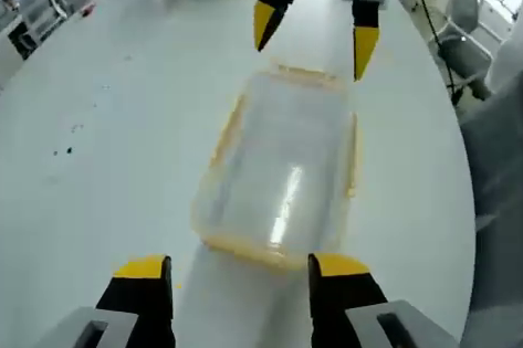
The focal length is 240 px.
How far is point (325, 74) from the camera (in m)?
0.323
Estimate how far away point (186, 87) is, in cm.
32.8
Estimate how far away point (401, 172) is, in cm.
23.2
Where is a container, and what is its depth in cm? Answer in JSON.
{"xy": [276, 188], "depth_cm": 23.8}
